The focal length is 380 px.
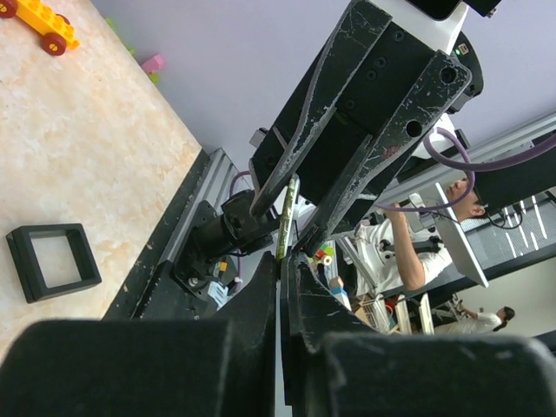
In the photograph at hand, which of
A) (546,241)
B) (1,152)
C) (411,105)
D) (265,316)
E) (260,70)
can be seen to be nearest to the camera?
(265,316)

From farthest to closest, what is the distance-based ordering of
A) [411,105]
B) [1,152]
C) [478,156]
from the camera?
1. [478,156]
2. [1,152]
3. [411,105]

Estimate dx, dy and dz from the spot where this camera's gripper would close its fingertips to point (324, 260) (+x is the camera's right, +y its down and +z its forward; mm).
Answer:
(123, 120, 865)

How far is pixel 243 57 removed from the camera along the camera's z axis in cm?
75.2

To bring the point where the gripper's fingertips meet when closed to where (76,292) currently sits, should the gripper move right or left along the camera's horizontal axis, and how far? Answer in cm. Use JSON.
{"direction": "left", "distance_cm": 21.1}

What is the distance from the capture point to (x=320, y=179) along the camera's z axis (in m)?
0.213

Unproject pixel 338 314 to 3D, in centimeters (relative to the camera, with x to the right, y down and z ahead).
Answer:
(1.3, 2.3, 8.3)

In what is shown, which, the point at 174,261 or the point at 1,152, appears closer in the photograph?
the point at 1,152

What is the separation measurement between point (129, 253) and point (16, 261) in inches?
5.58

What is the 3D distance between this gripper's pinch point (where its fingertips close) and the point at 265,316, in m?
0.068

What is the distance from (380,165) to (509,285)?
16.156 ft

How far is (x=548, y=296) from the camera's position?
4010mm

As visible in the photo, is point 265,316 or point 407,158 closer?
point 265,316

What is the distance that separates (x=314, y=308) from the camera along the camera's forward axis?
3.37 inches

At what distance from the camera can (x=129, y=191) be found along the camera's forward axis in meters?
0.531

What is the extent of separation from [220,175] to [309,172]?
0.604 m

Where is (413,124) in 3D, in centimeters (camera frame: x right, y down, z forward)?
(6.6, -4.1, 18.0)

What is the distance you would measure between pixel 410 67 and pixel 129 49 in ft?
2.360

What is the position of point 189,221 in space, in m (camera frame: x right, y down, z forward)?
(-0.144, 0.021, 0.617)

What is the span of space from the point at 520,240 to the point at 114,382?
5312 millimetres

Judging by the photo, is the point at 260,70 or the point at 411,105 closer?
the point at 411,105

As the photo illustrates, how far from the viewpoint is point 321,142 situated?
208 millimetres

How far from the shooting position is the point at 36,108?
0.449 m

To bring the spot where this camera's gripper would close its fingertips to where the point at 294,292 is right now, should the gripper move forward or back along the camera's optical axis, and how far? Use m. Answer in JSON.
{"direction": "back", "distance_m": 0.051}

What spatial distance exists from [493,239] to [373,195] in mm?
5233

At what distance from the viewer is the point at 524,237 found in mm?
4418

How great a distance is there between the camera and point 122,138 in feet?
1.865
